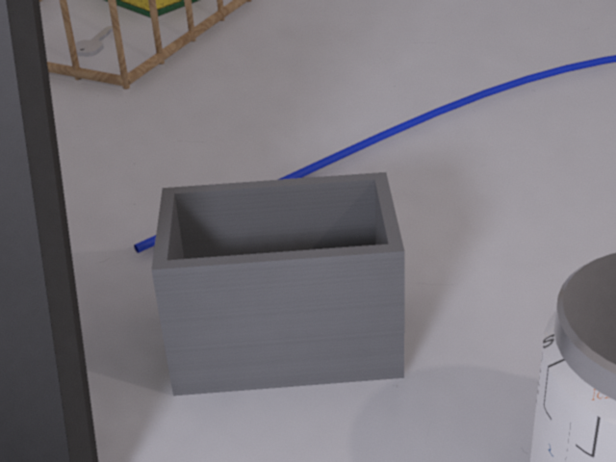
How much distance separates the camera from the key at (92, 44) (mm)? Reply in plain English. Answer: Maybe 817 mm.
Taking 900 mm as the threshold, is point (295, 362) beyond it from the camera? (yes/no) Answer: No.
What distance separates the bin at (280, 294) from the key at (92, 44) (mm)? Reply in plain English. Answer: Somewhere around 450 mm.
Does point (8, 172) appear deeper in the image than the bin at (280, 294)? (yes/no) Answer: No.
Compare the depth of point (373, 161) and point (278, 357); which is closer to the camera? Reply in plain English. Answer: Point (278, 357) is closest.
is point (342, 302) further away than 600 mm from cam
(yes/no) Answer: No.
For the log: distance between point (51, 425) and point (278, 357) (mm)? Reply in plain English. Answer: Best guess: 111 mm.
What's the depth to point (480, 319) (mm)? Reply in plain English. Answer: It's about 505 mm away.
